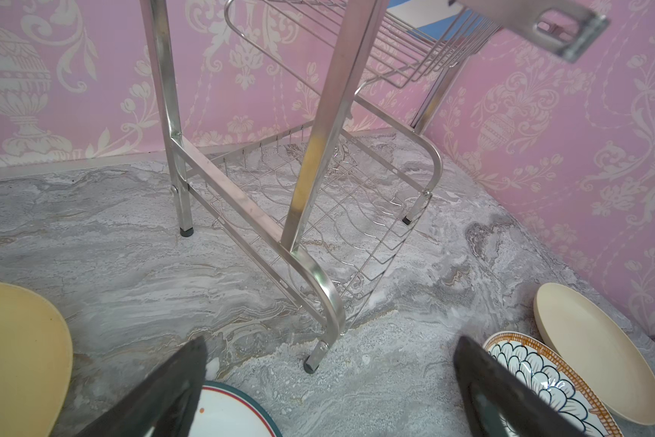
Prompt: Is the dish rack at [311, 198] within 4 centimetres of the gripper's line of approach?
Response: yes

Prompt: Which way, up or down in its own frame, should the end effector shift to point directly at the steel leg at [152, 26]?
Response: up

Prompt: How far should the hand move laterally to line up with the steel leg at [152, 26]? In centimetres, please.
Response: left 12.4 centimetres

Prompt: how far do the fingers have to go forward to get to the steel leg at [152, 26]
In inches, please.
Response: 6.1 inches

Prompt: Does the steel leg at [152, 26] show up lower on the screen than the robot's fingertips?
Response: no

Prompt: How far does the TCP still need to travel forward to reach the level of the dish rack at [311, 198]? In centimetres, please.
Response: 9.0 centimetres

